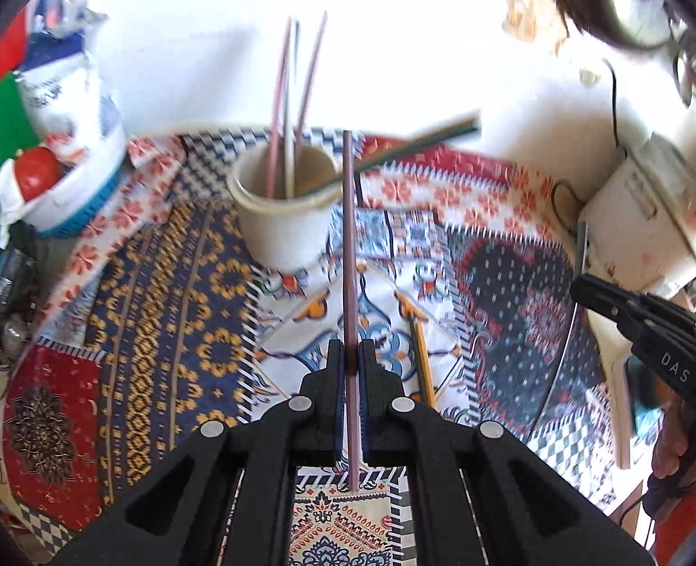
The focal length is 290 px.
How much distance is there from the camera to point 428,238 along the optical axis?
1.050 ft

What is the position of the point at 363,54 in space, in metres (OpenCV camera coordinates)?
(0.016, -0.252, 0.241)

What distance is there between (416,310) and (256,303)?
0.152m

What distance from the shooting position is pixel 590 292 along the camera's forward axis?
5.18 inches

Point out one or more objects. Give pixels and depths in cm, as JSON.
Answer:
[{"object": "cloth", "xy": [176, 326], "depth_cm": 22.3}, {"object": "white cup", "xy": [285, 209], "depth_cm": 19.0}, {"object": "mauve chopstick", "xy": [349, 237], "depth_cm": 13.8}, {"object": "dark chopstick", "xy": [422, 354], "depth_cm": 24.3}]

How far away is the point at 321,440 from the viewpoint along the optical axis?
0.070m

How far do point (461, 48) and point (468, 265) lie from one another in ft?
0.864

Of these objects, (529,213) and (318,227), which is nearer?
(318,227)

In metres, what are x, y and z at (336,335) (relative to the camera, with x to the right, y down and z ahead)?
(-0.010, 0.046, 0.247)

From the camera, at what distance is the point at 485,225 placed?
35.3cm

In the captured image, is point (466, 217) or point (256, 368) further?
point (466, 217)

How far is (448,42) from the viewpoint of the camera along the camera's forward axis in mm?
219

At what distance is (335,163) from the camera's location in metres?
0.218

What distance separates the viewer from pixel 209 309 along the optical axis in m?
0.237

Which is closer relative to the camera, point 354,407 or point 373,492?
point 354,407

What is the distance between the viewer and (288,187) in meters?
0.234

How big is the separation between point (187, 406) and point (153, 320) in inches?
3.39

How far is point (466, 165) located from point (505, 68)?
0.161 m
